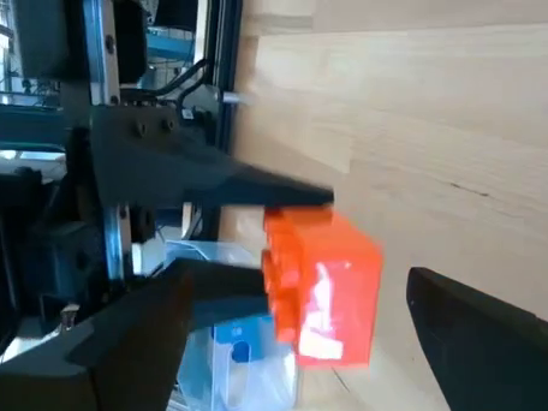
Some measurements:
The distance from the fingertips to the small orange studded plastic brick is 0.6 inches.
